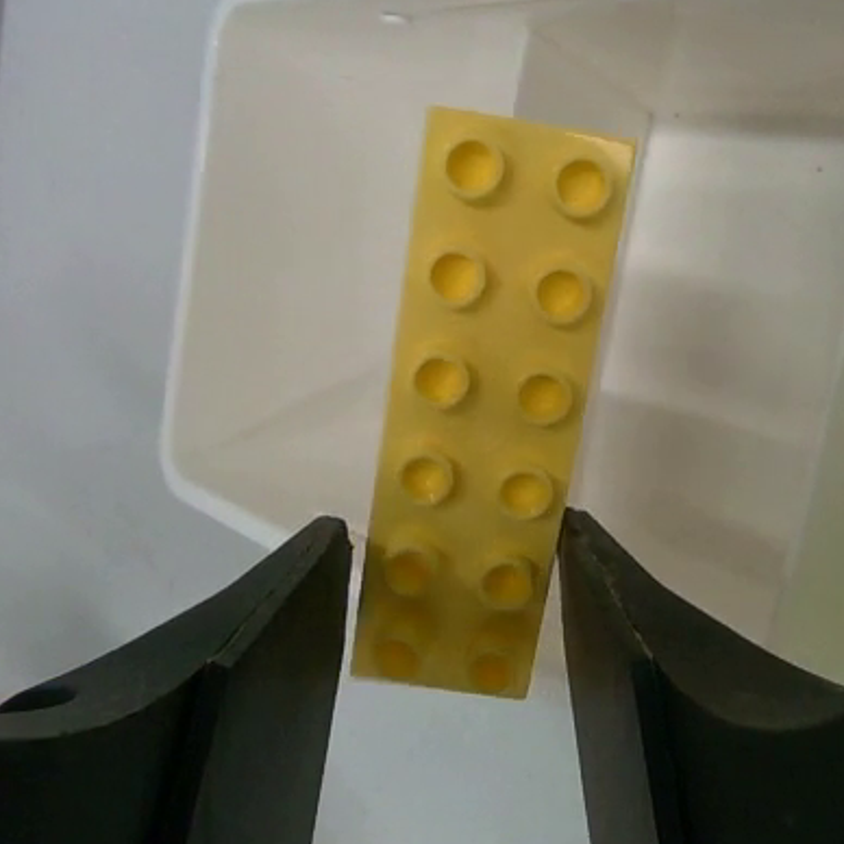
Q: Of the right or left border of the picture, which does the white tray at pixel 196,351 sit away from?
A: right
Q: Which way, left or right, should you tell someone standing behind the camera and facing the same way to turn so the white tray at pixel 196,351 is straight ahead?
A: left
